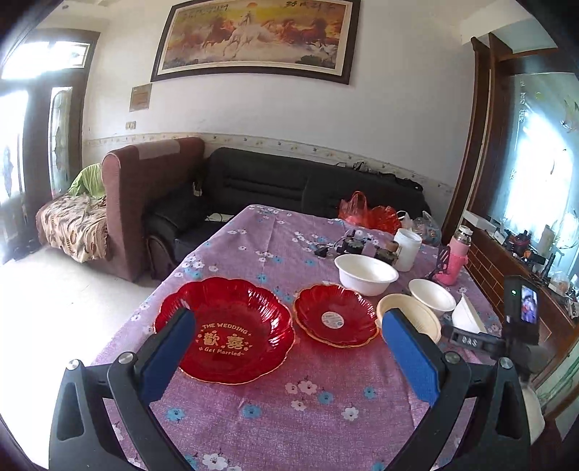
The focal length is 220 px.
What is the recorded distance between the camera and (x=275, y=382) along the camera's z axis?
0.270 metres

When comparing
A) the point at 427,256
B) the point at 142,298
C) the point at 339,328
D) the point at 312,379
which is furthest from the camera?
the point at 142,298

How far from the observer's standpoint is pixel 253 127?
1694 mm

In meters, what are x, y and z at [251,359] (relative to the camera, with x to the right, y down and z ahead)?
(-0.055, 0.169, 0.293)

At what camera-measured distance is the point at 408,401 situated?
245mm

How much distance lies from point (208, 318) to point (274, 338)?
4.56 inches

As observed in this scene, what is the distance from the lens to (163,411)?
0.183 meters

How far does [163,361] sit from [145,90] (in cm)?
265.5

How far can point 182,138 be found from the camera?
1.498 m

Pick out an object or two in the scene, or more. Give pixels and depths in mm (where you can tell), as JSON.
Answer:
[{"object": "dark sofa", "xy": [290, 185], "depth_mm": 1616}, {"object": "big red plate", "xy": [224, 330], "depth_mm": 331}, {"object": "pink flask", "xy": [452, 263], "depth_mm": 530}, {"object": "white bowl", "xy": [366, 274]}, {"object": "white jar", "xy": [407, 250], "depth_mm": 569}, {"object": "red bag", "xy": [366, 214], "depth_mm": 1287}]

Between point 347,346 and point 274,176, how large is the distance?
4.810ft

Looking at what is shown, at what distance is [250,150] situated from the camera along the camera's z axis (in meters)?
1.785

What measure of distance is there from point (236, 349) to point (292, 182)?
57.07 inches

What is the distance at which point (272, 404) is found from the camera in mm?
236

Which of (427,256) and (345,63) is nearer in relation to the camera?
(427,256)

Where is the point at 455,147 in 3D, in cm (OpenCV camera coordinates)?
(155.7, -89.9, 149.8)

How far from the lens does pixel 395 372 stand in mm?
299

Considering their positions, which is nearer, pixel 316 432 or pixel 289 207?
pixel 316 432
